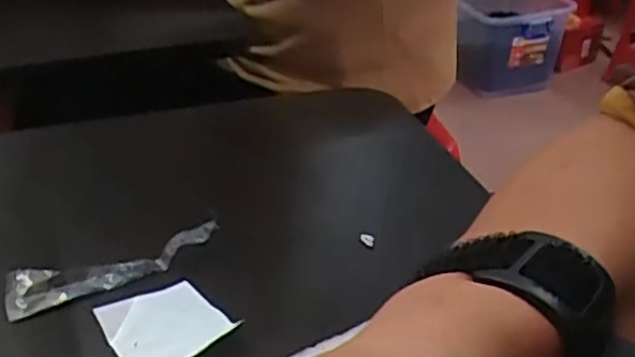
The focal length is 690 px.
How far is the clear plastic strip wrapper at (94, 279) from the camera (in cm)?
30.0
